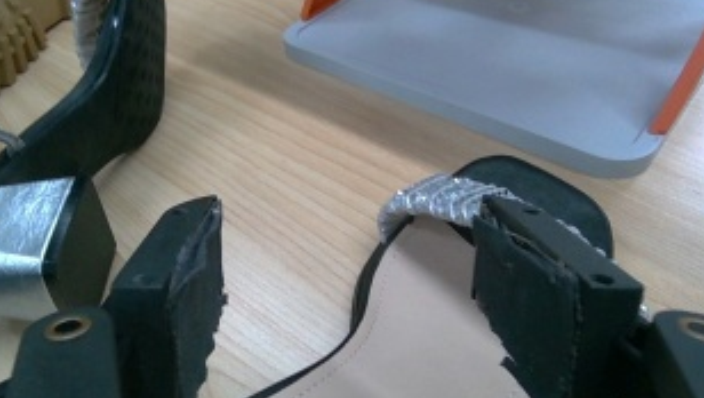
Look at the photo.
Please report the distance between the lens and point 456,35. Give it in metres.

About 0.339 m from the camera.

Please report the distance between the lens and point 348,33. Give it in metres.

About 0.349 m from the camera.

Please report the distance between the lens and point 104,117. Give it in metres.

About 0.241 m from the camera.

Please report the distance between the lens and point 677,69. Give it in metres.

About 0.294 m from the camera.

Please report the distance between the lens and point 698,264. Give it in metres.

About 0.215 m from the camera.

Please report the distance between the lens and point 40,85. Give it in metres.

About 0.349 m from the camera.

